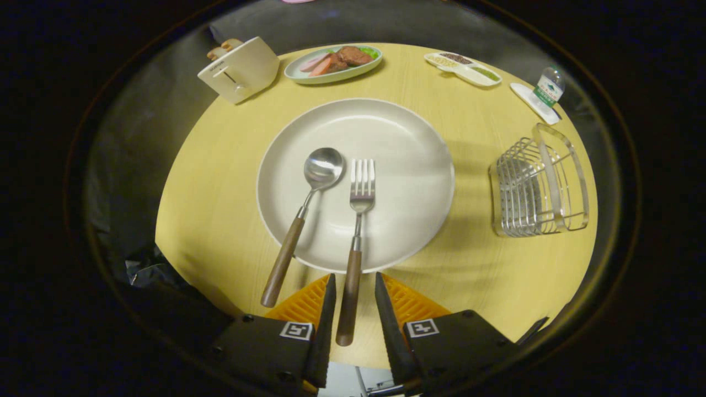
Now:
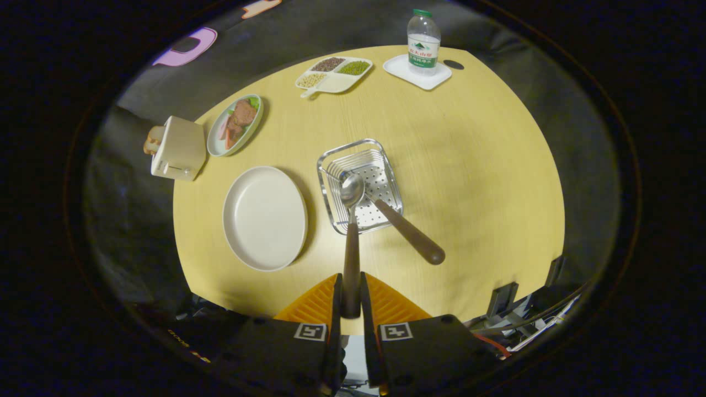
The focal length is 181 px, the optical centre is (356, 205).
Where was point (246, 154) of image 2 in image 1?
[339, 89]
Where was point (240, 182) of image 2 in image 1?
[325, 110]
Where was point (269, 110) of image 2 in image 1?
[385, 65]
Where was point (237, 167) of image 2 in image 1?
[321, 98]
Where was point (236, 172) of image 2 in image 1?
[314, 105]
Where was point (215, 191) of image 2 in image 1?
[265, 120]
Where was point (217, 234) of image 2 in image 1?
[233, 175]
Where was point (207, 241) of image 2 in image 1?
[212, 182]
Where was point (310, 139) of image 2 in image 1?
[442, 108]
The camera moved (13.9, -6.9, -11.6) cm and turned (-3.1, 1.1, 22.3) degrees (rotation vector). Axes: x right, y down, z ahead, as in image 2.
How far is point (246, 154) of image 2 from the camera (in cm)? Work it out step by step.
In image 1: (339, 89)
Lens distortion: too large to triangulate
Estimated depth ~ 35.0 cm
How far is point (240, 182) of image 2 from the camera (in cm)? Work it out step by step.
In image 1: (325, 110)
Lens distortion: too large to triangulate
Estimated depth ~ 30.8 cm
